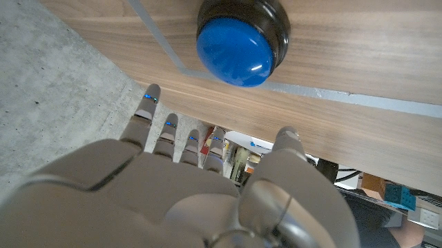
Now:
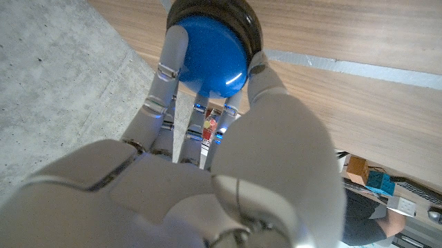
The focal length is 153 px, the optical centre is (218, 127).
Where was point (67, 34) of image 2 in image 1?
[64, 74]
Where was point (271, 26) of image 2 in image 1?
hidden
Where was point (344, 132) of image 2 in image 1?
[359, 155]
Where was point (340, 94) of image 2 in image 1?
[354, 123]
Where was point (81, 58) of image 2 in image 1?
[79, 94]
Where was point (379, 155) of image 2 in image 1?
[399, 176]
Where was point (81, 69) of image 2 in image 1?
[79, 105]
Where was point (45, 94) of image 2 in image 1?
[43, 136]
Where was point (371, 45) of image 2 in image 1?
[391, 81]
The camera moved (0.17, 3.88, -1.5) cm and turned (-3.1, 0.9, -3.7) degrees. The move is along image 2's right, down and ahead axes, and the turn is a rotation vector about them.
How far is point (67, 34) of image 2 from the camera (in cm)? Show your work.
Match in image 1: (64, 74)
Lens distortion: small, but non-square pixels can throw off triangulation
Estimated depth ≈ 30.4 cm
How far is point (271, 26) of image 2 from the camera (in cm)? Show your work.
Match in image 1: hidden, so can't triangulate
Estimated depth ≈ 17.6 cm
